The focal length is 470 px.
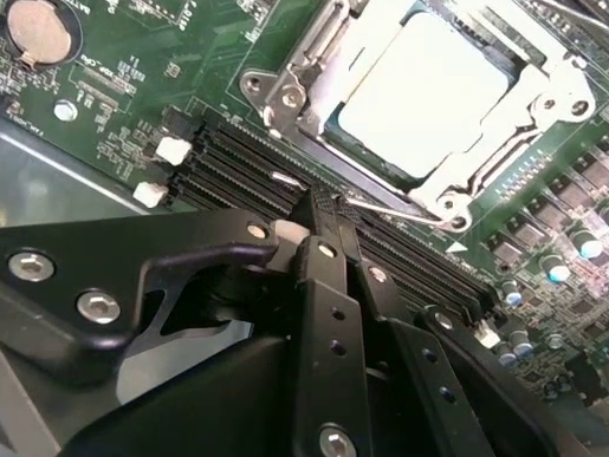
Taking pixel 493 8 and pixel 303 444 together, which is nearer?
pixel 303 444

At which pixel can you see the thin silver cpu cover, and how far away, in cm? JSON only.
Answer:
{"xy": [304, 74], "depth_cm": 15.3}

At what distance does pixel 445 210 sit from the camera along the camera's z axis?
17.7 centimetres

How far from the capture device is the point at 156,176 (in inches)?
6.41

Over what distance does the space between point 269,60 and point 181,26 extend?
1.17 inches

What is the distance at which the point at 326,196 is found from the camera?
0.155 meters

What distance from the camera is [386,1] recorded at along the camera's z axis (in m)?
0.138

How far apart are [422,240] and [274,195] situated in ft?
0.206

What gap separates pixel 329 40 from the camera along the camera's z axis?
0.146m

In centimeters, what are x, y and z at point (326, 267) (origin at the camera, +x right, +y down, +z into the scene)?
(0.5, 0.9, 11.2)

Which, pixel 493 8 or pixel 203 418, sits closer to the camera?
pixel 203 418

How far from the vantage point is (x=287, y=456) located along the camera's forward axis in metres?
0.060

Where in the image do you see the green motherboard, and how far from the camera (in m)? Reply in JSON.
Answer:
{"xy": [128, 69], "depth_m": 0.159}

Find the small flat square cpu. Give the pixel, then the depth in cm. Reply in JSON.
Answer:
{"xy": [422, 86], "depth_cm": 15.0}

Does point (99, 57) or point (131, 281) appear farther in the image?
point (99, 57)

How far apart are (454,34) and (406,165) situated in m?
0.044

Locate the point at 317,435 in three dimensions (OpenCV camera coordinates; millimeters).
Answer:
(2, 28, 62)

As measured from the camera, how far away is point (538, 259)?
0.638ft

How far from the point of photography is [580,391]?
0.214m

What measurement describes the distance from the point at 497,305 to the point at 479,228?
0.034 m

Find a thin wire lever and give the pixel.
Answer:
[387,210]
